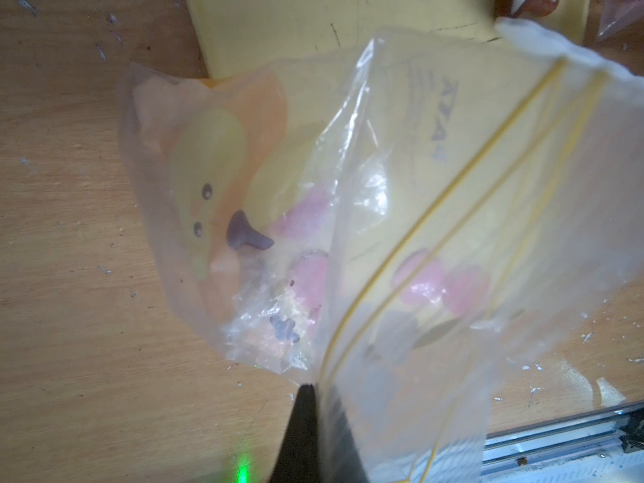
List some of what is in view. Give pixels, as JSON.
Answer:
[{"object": "clear resealable bag", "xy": [419, 167]}]

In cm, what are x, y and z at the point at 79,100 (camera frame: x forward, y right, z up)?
(14.2, -13.1, 7.1)

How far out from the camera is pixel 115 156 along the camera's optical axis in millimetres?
155

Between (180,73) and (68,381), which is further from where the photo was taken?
(68,381)

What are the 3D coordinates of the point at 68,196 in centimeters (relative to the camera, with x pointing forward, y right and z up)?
(15.7, -15.2, 2.5)

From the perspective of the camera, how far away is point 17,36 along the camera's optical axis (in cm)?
12.8

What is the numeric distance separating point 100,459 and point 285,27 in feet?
1.166

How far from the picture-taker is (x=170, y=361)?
21.3cm

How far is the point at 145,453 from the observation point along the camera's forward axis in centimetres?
24.3

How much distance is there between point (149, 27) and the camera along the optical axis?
138mm

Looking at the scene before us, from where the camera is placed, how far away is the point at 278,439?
0.273 metres

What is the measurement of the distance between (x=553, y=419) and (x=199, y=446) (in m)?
0.436

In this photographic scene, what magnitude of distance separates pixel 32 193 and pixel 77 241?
0.033 m

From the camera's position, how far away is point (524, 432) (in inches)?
13.90

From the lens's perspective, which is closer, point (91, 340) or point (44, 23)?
point (44, 23)

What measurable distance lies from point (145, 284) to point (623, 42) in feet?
1.183

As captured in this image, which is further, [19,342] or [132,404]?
[132,404]

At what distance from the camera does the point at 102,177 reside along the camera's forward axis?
0.157 metres
